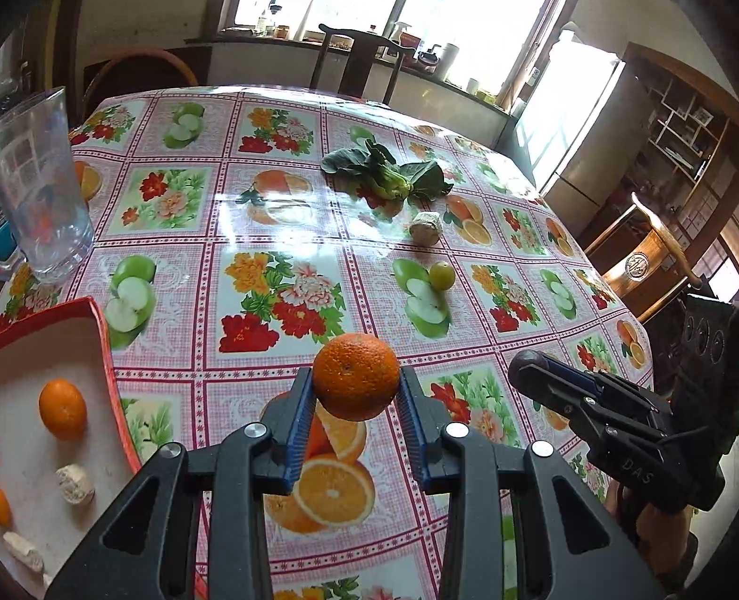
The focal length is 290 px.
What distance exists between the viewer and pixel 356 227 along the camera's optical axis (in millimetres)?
287

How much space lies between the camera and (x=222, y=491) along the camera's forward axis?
2.03 inches

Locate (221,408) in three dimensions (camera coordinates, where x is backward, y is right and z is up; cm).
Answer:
(-14.9, -8.8, -6.5)

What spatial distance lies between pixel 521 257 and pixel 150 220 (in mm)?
462

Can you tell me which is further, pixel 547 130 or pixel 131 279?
pixel 547 130

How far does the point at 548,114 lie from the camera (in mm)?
1163

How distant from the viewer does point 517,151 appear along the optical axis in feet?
4.710

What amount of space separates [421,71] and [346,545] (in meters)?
1.782

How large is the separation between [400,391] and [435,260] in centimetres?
21.7

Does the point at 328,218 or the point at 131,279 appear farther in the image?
the point at 328,218

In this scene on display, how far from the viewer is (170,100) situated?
0.250 metres

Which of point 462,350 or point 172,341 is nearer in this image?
point 172,341

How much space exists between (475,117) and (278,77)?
115.7cm

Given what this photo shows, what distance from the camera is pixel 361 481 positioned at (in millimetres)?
150

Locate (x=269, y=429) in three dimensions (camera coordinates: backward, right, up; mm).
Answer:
(-77, -30, -39)

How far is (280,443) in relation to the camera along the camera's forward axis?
0.240 feet

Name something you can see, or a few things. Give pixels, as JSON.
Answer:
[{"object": "red-rimmed white tray", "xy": [102, 350]}, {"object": "clear plastic pitcher", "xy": [36, 189]}]

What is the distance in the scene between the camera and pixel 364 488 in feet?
0.486
